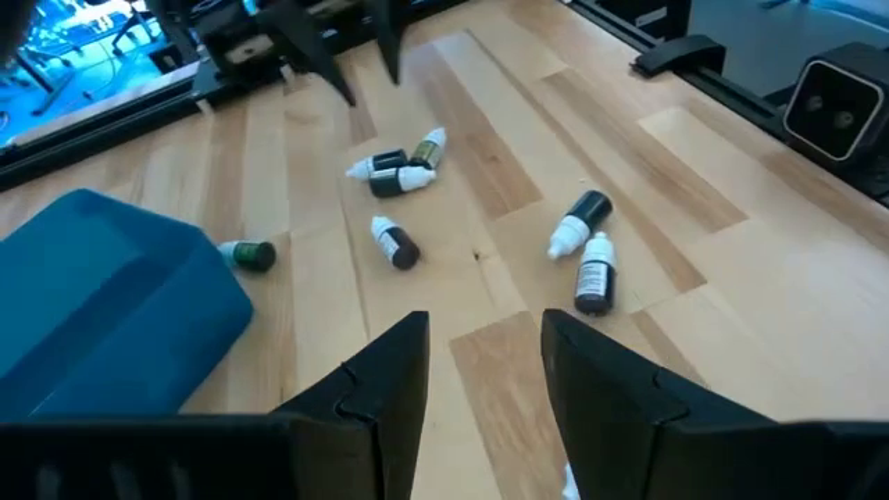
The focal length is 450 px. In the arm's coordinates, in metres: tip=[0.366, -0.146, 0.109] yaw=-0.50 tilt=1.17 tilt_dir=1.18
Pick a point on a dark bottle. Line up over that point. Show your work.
Dark bottle: at (593, 293)
Where the gripper would land: (540, 489)
Error right in the picture ≈ 0.040 m
Error up in the picture ≈ 0.078 m
Picture right, in the arm's axes = (cos(yaw), sin(yaw)) = (cos(-0.50), sin(-0.50)) = (0.878, -0.479)
Picture up, in the arm's axes = (-sin(yaw), cos(yaw)) = (0.479, 0.878)
Move = error right * picture right + error up * picture up = 0.040 * (0.878, -0.479) + 0.078 * (0.479, 0.878) = (0.072, 0.049) m
Goal = tip + move = (0.366, -0.146) + (0.072, 0.049) = (0.438, -0.097) m
Distance to move = sqrt(0.072^2 + 0.049^2) = 0.087 m
Lined up before the move (within 0.02 m)? 0.087 >= 0.02, so no
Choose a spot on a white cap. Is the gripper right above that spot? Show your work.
White cap: at (570, 236)
Where the gripper would land: (540, 489)
Error right in the picture ≈ 0.036 m
Error up in the picture ≈ 0.119 m
Picture right, in the arm's axes = (cos(yaw), sin(yaw)) = (cos(-0.50), sin(-0.50)) = (0.878, -0.479)
Picture up, in the arm's axes = (-sin(yaw), cos(yaw)) = (0.479, 0.878)
Move = error right * picture right + error up * picture up = 0.036 * (0.878, -0.479) + 0.119 * (0.479, 0.878) = (0.089, 0.087) m
Goal = tip + move = (0.366, -0.146) + (0.089, 0.087) = (0.455, -0.059) m
Distance to move = sqrt(0.089^2 + 0.087^2) = 0.124 m
Lined up (within 0.02 m)? 0.124 >= 0.02, so no
